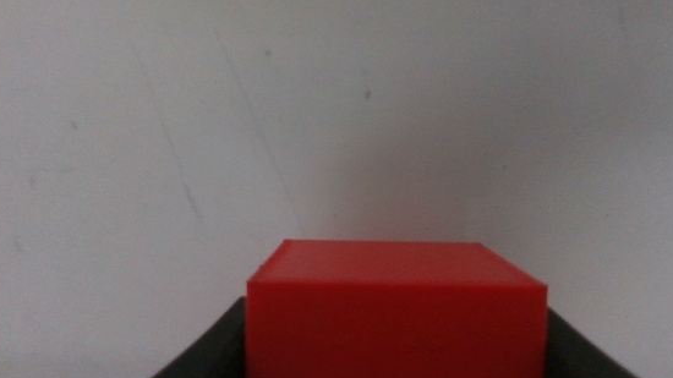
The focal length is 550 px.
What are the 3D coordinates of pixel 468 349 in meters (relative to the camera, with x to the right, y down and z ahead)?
(0.024, 0.029, 0.098)

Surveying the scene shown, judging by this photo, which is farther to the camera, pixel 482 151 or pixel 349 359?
pixel 482 151

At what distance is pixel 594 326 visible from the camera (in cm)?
15.8

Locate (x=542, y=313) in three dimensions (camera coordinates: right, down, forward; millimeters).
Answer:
(37, 23, 99)

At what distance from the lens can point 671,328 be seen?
0.158 m

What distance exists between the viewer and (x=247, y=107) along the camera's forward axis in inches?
6.08

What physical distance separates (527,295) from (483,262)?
0.081 feet

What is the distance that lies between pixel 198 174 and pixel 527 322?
0.318ft

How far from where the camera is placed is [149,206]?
15.7 cm

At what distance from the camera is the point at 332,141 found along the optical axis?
6.10 inches

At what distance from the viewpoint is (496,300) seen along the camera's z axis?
9.9 centimetres

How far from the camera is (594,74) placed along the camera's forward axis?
0.153m

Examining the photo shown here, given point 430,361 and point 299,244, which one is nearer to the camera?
point 430,361

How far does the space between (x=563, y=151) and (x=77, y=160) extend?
13.5cm

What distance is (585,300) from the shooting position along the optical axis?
158 millimetres

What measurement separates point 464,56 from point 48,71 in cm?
11.4

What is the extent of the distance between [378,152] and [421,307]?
0.065 m

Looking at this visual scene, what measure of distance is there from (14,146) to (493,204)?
0.134 m

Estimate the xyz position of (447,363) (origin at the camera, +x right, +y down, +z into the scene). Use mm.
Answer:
(20, 31, 99)

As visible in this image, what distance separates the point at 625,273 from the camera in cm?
15.7
